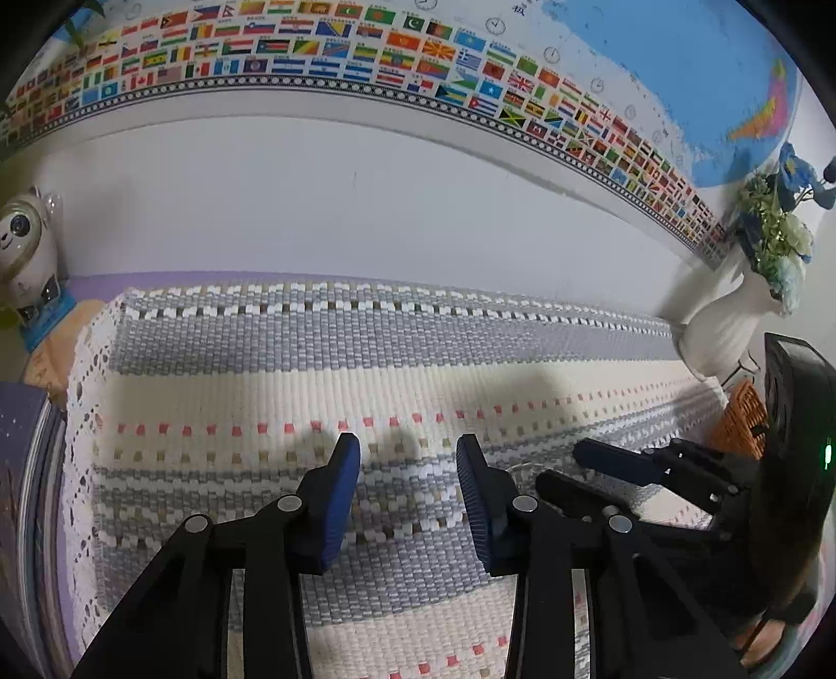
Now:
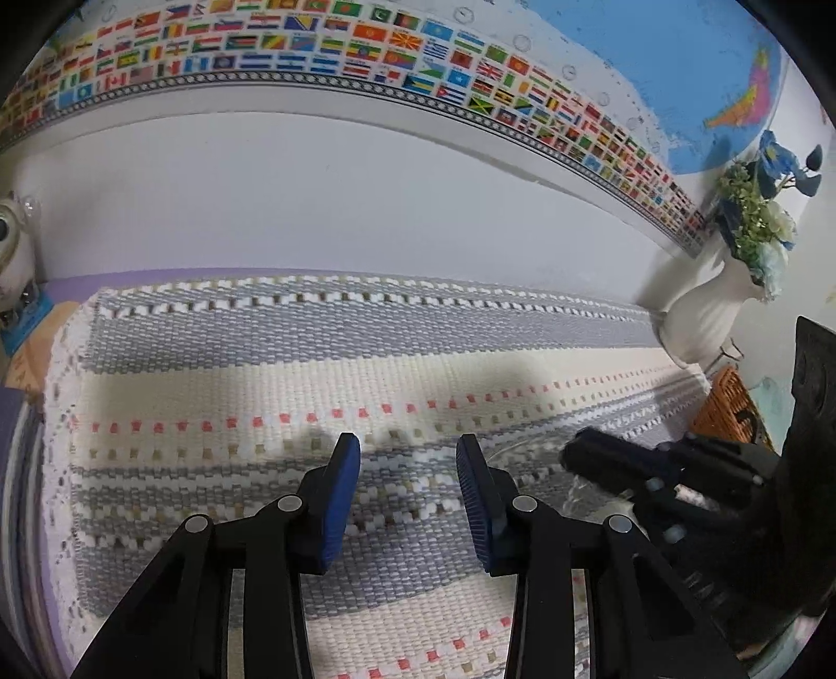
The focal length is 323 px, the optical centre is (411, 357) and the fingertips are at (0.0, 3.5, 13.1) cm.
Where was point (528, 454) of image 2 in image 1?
[553, 466]
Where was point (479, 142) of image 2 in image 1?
[510, 154]
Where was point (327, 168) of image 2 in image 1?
[360, 176]
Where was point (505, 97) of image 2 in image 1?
[536, 109]
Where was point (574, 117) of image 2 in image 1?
[602, 130]
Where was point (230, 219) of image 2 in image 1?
[261, 223]
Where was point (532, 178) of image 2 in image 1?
[560, 191]
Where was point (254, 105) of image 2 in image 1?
[287, 110]
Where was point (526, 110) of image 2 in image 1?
[556, 123]
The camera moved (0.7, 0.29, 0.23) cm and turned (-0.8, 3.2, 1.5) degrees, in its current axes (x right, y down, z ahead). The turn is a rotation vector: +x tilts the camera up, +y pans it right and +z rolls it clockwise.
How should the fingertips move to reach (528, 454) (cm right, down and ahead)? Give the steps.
Match in image 1: (553, 466)
Lens distortion: too large to triangulate
Estimated depth ≈ 17.3 cm
Right of the camera ≈ 6.8 cm
Down from the camera ≈ 5.6 cm
Offset = (right, down, depth) - fingertips = (6.8, 5.6, 17.3) - (0.0, 3.5, 13.1) = (6.8, 2.1, 4.2) cm
If I closed now, would that point be between the fingertips? no
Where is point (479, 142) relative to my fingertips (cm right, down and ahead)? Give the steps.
Match in image 1: (510, 154)
Lens distortion: too large to triangulate
Estimated depth ≈ 17.0 cm
Right of the camera ≈ 4.4 cm
Down from the camera ≈ -13.7 cm
Offset = (right, down, depth) - fingertips = (4.4, -13.7, 17.0) - (0.0, 3.5, 13.1) = (4.4, -17.2, 3.9) cm
If I closed now, would that point be between the fingertips? no
